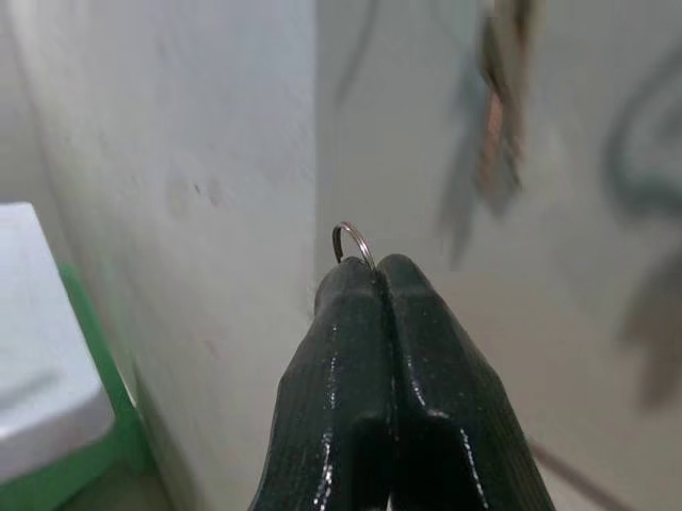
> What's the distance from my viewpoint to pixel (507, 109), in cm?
12.5 centimeters
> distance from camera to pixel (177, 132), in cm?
39.4 centimeters
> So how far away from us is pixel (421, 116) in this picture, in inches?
6.1 inches
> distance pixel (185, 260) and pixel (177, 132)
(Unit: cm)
14.7 centimeters
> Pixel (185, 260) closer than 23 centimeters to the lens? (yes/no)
no
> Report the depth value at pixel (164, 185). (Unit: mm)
472 millimeters
